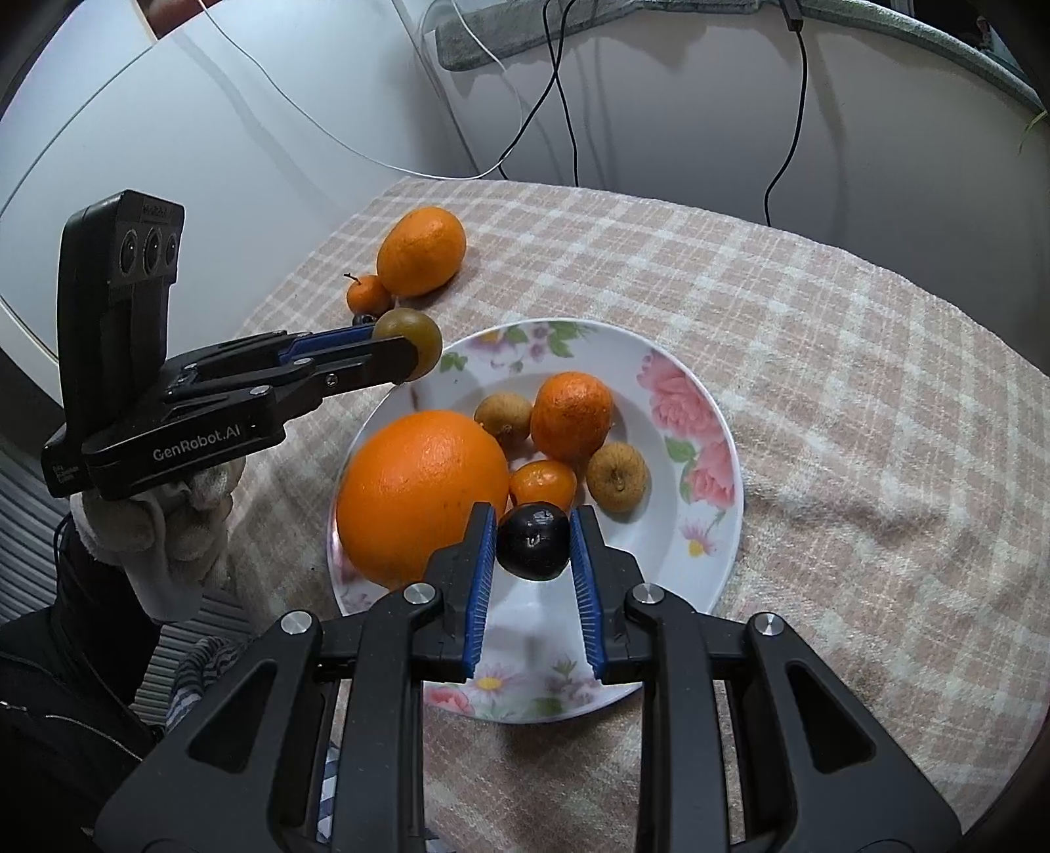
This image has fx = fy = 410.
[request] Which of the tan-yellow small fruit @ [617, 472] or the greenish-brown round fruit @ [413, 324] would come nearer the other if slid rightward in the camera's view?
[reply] the greenish-brown round fruit
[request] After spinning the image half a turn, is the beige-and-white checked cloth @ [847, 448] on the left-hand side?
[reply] yes
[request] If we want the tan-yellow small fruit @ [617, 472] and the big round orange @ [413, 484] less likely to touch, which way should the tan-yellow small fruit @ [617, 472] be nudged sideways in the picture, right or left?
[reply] right
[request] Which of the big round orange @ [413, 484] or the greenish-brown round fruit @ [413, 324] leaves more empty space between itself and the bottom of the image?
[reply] the greenish-brown round fruit
